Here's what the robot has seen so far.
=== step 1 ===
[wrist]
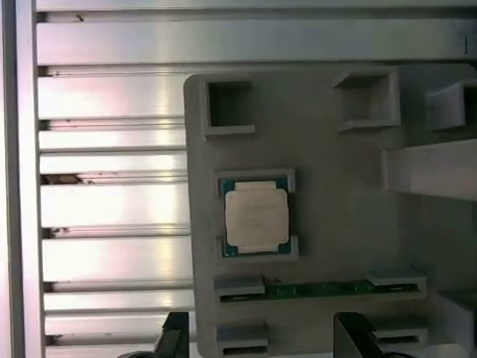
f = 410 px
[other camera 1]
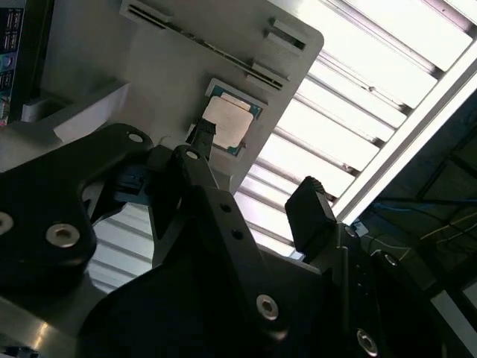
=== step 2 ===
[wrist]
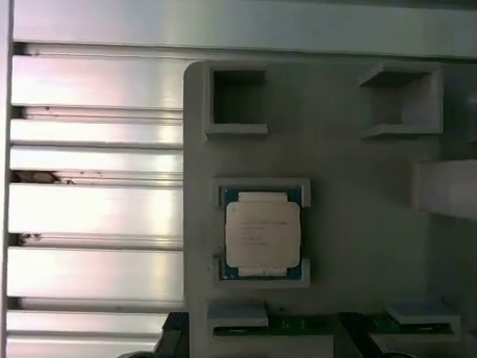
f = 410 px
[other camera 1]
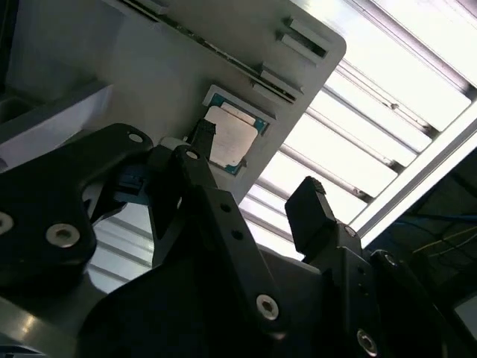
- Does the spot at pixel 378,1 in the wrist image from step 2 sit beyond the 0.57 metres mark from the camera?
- no
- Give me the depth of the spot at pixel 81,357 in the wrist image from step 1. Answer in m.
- Looks like 0.305 metres.
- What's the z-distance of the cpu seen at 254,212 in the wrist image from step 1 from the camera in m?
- Close to 0.283 metres.
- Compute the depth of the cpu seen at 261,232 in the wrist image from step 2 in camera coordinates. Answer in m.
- 0.237 metres from the camera.
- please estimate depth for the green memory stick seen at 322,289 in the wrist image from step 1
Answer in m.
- 0.294 metres.
